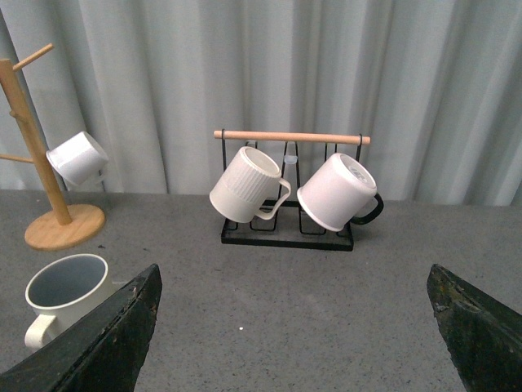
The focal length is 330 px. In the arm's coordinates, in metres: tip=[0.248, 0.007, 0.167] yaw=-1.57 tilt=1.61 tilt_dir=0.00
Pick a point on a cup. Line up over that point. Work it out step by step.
Cup: at (253, 173)
Where the gripper would land: below the image
Offset right in the image ~ -0.024 m
Offset up in the image ~ 0.361 m
Image right, in the arm's axes = (cos(yaw), sin(yaw)) = (cos(-1.57), sin(-1.57)) = (0.001, -1.000)
Image up, in the arm's axes = (-sin(yaw), cos(yaw)) = (1.000, 0.001)
Move = offset right * image right + offset up * image up = -0.024 * (0.001, -1.000) + 0.361 * (1.000, 0.001) = (0.361, 0.024) m
Goal = tip + move = (0.248, 0.007) + (0.361, 0.024) = (0.609, 0.031) m
Distance to move = sqrt(0.361**2 + 0.024**2) = 0.362 m
Lined up to begin with (within 0.02 m)? 0.362 >= 0.02, so no
